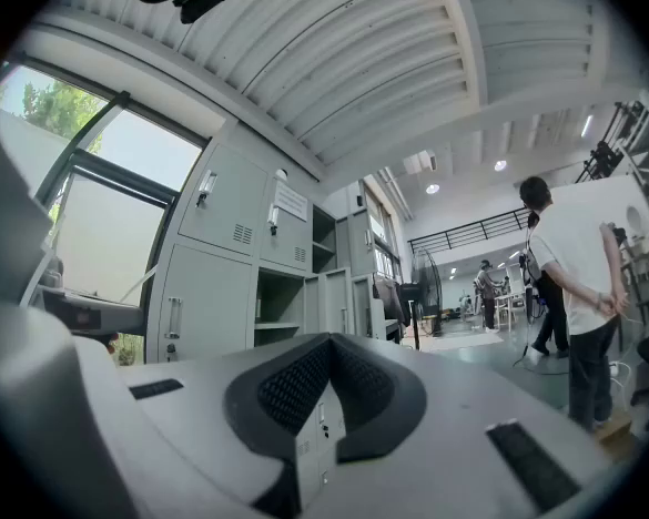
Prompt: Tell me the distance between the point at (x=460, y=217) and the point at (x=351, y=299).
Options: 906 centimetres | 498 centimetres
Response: 498 centimetres

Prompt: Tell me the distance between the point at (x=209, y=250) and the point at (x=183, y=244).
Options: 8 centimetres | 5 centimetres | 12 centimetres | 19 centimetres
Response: 8 centimetres

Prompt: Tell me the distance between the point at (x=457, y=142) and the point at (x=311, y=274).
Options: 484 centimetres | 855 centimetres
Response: 484 centimetres

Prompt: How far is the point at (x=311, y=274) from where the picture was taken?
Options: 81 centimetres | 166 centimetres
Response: 81 centimetres

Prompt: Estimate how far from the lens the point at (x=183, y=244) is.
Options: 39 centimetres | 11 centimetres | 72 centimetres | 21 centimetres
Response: 39 centimetres

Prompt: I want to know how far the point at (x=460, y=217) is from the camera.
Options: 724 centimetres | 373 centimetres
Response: 373 centimetres

